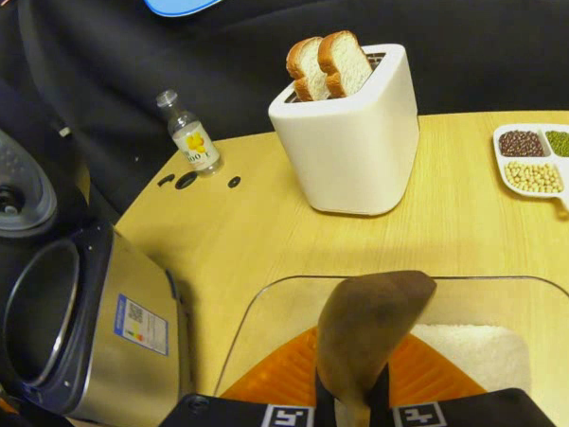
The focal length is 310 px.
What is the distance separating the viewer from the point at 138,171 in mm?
822

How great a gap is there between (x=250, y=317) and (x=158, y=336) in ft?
0.364

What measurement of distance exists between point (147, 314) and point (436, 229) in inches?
12.39

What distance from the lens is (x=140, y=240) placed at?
51.8 cm

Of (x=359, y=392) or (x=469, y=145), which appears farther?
(x=469, y=145)

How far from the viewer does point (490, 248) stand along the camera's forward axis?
0.841ft

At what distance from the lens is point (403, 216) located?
13.34 inches

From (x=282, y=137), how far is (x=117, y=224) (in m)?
0.480

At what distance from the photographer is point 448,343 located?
0.198 m

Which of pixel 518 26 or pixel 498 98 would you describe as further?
pixel 498 98

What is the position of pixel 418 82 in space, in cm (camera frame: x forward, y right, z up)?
(50.0, 25.3, 29.1)

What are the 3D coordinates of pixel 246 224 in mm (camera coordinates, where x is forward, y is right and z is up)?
(436, -55, -19)

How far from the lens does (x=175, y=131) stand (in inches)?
19.87

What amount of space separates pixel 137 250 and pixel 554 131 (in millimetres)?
589

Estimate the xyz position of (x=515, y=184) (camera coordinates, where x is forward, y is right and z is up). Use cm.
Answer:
(28.0, 26.9, 3.6)

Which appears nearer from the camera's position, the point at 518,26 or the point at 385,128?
the point at 385,128

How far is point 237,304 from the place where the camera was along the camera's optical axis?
34.2 cm

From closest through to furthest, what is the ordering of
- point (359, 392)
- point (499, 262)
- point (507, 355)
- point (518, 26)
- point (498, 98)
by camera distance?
point (359, 392)
point (507, 355)
point (499, 262)
point (518, 26)
point (498, 98)

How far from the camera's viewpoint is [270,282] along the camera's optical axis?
346 millimetres

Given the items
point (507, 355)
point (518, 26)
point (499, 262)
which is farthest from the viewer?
point (518, 26)

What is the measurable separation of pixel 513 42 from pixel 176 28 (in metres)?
0.697

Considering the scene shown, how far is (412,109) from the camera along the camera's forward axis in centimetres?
37.0

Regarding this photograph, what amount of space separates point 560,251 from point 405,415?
11.17 inches
